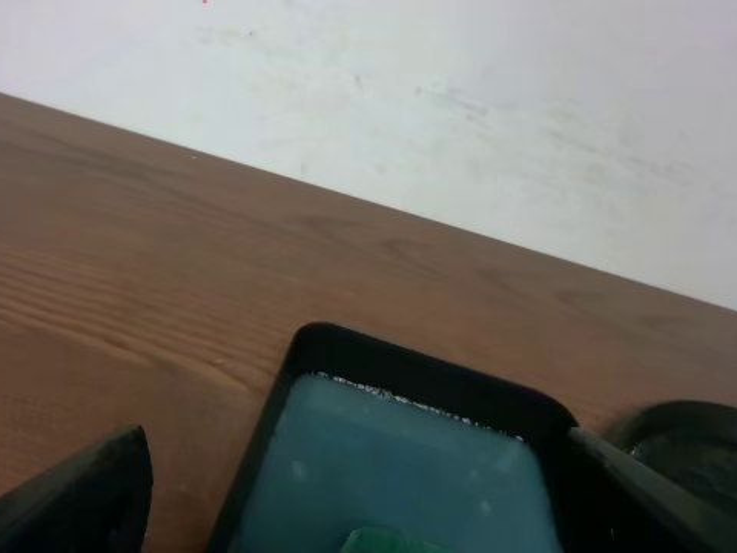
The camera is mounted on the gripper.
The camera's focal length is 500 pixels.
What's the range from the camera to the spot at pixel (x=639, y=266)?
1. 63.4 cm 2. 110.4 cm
1
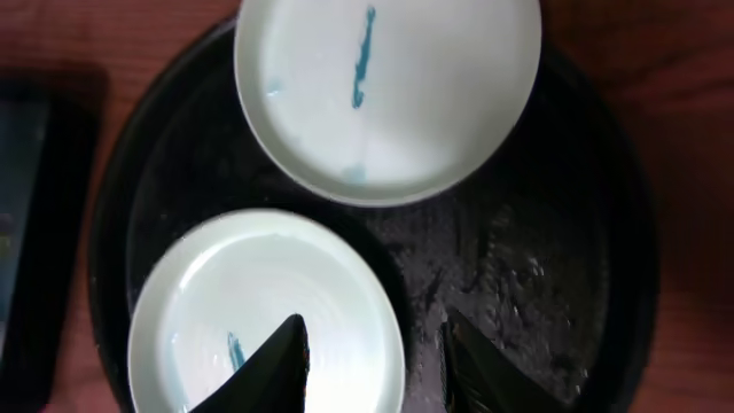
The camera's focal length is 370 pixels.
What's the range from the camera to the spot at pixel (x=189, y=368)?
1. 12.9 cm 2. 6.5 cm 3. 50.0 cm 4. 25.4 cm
4
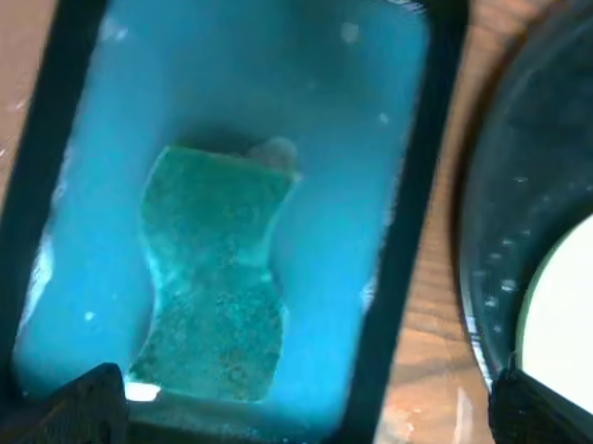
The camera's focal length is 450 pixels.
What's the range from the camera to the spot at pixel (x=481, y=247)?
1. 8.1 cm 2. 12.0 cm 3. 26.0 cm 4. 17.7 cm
3
